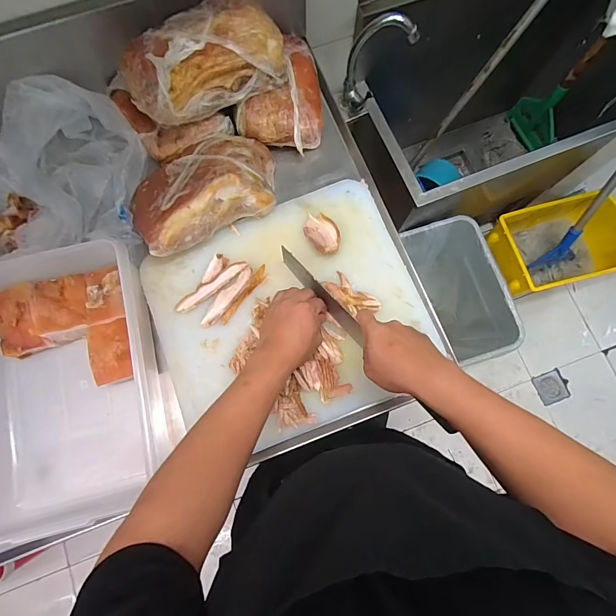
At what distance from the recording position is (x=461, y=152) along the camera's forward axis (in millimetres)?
1200

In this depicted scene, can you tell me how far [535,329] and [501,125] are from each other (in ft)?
2.407

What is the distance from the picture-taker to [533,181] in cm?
128.9

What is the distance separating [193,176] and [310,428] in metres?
0.403

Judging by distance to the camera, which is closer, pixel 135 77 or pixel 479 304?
pixel 135 77

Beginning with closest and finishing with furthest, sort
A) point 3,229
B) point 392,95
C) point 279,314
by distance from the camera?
point 279,314 → point 3,229 → point 392,95

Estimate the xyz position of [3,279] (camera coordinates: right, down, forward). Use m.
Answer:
(-0.463, -0.044, 0.547)

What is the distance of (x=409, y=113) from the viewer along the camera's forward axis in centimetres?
101.4

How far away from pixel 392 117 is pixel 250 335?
2.727ft

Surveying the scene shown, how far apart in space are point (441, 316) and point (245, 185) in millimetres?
932

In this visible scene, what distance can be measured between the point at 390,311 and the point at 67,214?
20.70 inches

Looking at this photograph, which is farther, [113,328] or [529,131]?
[529,131]

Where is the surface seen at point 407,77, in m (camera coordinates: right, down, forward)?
(0.262, -0.606, 0.944)

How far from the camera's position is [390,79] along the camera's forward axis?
0.955m

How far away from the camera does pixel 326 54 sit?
0.824 m

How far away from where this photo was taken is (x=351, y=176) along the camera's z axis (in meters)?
0.617

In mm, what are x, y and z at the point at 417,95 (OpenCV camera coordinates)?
(298, -577, 977)

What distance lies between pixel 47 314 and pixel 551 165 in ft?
4.918

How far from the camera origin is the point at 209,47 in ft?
1.646

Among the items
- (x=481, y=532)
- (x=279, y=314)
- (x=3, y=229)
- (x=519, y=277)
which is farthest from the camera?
(x=519, y=277)

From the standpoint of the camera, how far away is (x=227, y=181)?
0.507 metres

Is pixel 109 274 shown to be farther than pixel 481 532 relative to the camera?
Yes

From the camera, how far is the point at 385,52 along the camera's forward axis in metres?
0.902
